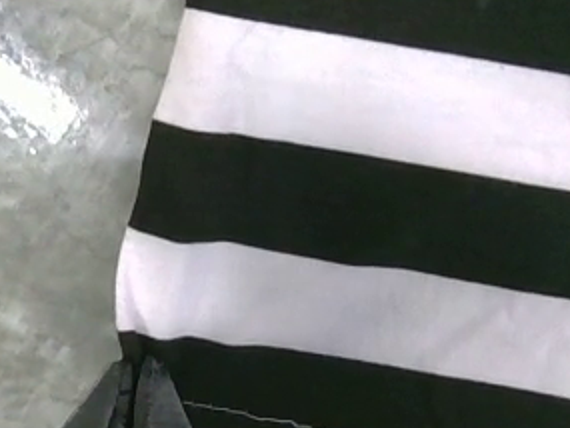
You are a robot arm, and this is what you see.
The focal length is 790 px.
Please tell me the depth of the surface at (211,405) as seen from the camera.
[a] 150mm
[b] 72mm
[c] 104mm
[a] 150mm
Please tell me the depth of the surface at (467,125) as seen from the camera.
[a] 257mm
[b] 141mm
[b] 141mm
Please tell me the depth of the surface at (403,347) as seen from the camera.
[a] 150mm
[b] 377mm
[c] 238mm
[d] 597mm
[a] 150mm
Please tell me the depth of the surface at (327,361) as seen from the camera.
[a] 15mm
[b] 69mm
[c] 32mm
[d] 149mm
[d] 149mm
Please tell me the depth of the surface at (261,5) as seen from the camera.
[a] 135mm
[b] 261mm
[a] 135mm
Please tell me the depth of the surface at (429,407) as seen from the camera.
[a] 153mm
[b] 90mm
[a] 153mm
